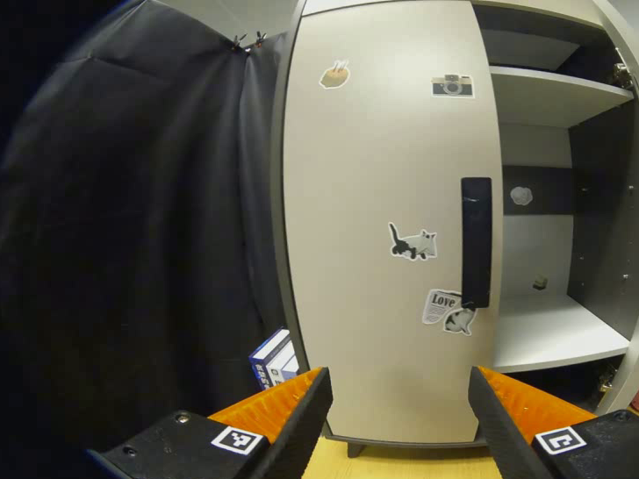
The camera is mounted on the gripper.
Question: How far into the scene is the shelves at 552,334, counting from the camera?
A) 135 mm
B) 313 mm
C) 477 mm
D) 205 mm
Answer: B

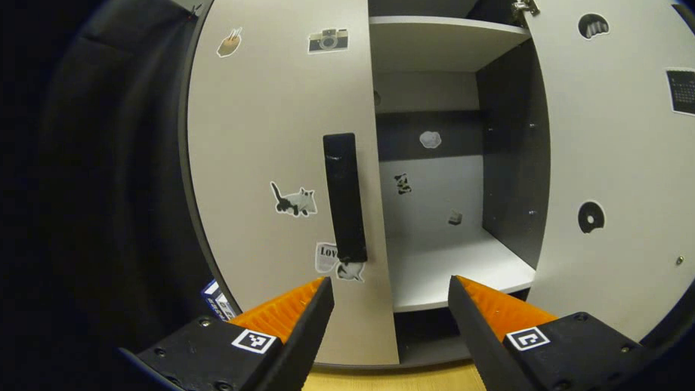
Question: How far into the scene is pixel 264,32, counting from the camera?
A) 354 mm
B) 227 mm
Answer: B

